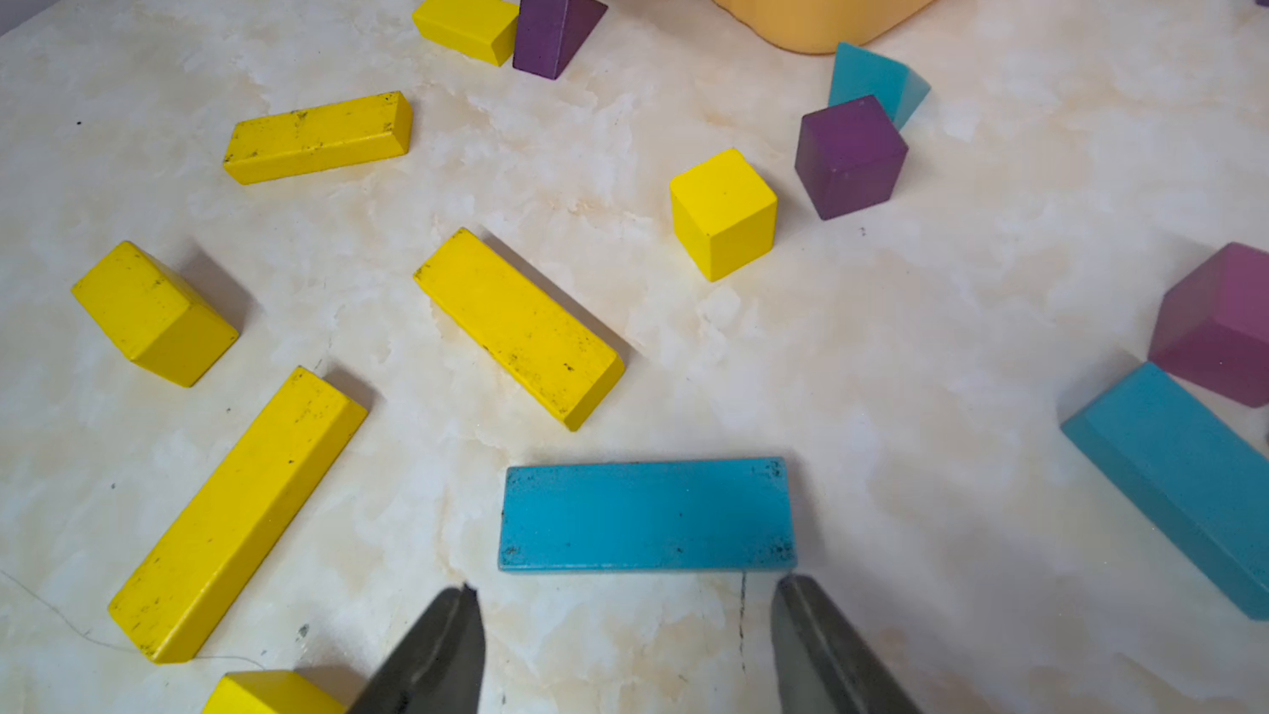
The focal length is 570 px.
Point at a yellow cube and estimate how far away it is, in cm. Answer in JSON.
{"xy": [162, 325], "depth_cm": 22.4}
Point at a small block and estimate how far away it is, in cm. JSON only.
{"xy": [196, 570], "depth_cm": 19.0}
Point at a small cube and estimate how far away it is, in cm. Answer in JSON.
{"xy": [1252, 332], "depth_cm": 16.1}
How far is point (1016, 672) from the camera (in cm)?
15.7
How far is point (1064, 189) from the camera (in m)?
0.225
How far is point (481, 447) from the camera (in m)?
0.210
